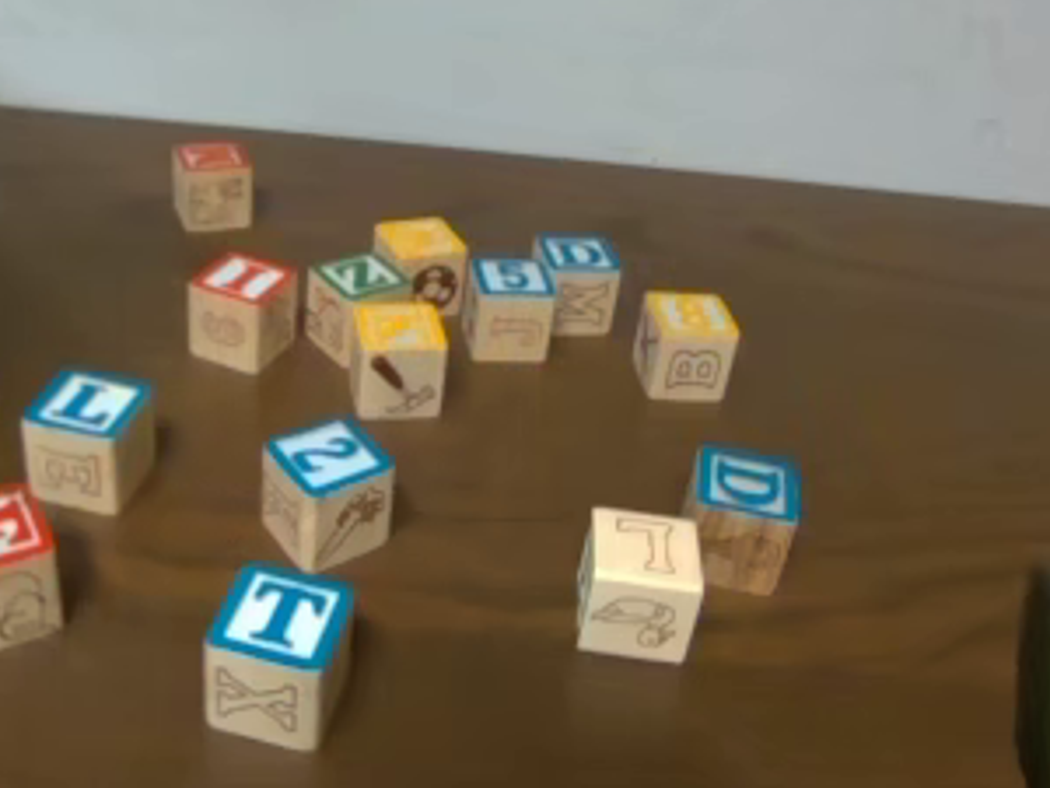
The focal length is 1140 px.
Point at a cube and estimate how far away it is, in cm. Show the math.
Pixel: (278, 646)
Endpoints: (260, 742), (294, 573)
Apparent span = sqrt((294 - 260)^2 + (742 - 573)^2) = 172 px
Real span: about 4.2 cm
Depth = focal length * real span / apparent span = 1140 * 4.2 / 172 = 27.8 cm
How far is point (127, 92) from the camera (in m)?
0.61
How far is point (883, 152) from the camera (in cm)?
62.9
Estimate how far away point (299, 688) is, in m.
0.27
